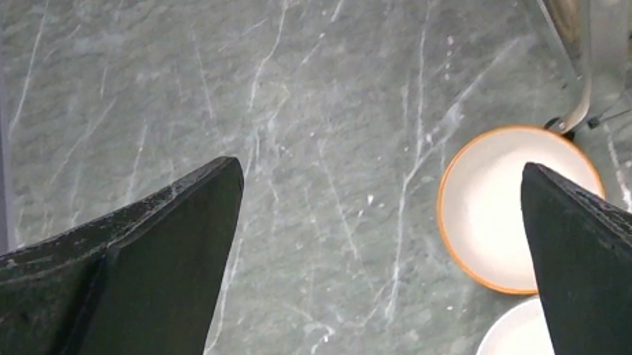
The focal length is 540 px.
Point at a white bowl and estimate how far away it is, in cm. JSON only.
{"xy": [477, 198], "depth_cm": 40.8}
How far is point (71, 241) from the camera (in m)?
0.089
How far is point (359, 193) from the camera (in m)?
0.431
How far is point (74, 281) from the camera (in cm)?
7.4
